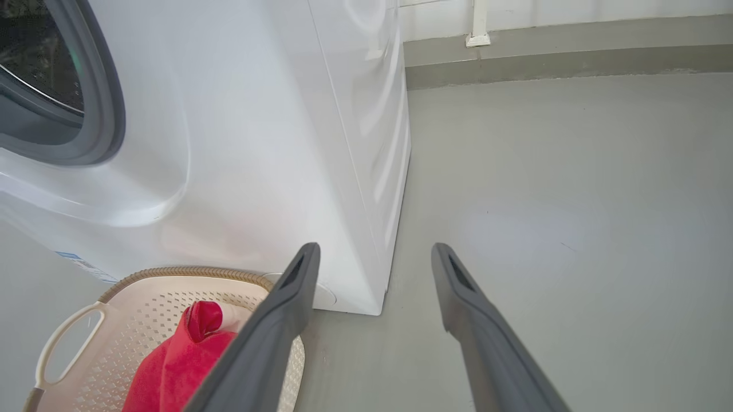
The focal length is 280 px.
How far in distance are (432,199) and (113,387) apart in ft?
2.06

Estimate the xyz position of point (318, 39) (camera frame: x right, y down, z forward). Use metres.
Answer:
(-0.032, -0.133, 0.196)

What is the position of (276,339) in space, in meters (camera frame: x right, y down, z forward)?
(-0.021, 0.027, 0.068)

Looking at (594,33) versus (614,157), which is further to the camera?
(594,33)

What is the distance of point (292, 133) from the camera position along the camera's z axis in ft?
0.65

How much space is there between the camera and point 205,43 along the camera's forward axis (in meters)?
0.16

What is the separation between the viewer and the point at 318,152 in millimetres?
210

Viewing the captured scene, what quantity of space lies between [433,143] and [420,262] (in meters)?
0.38

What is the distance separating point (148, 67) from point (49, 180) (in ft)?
0.97

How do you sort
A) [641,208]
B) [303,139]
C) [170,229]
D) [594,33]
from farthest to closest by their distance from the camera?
[594,33], [641,208], [170,229], [303,139]

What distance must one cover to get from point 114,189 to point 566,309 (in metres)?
0.63

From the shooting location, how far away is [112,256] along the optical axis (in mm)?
451

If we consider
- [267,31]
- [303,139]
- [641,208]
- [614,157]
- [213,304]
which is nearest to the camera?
[267,31]

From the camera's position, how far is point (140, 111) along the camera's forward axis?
0.768 feet

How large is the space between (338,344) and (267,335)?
1.343 ft

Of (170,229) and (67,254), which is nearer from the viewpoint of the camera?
(170,229)

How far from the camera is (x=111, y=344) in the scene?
400 mm

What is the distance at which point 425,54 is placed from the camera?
0.97m

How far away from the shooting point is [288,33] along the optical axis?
162 millimetres

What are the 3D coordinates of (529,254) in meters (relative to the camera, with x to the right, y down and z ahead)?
(0.287, 0.046, 0.481)

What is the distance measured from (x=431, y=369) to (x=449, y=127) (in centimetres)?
63.5

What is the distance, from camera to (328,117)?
0.22 m

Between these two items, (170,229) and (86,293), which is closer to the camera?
(170,229)
